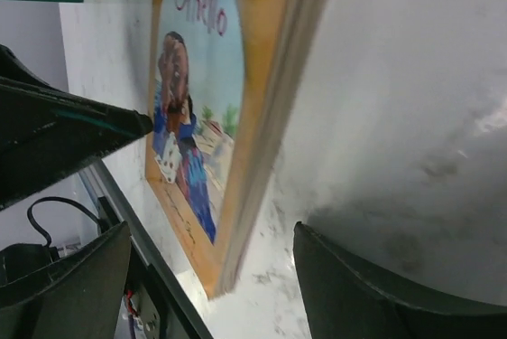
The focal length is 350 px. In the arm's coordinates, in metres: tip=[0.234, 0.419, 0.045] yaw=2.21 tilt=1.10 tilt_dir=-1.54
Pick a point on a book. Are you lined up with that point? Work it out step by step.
Book: at (233, 28)
Spot straight below the gripper: (273, 214)
Offset right in the picture ≈ -0.018 m
Offset up in the picture ≈ 0.081 m
Picture right, in the arm's axes = (cos(yaw), sin(yaw)) = (cos(2.21), sin(2.21)) = (-0.597, 0.803)
Picture up, in the arm's axes = (-sin(yaw), cos(yaw)) = (-0.803, -0.597)
Move = offset right × picture right + offset up × picture up = -0.018 × (-0.597, 0.803) + 0.081 × (-0.803, -0.597) = (-0.054, -0.063) m
New position = tip + move = (0.234, 0.419) + (-0.054, -0.063) = (0.180, 0.356) m
Length of the move = √((-0.054)² + (-0.063)²) = 0.083 m
Lined up (within 0.02 m)? 0.083 ≥ 0.02, so no
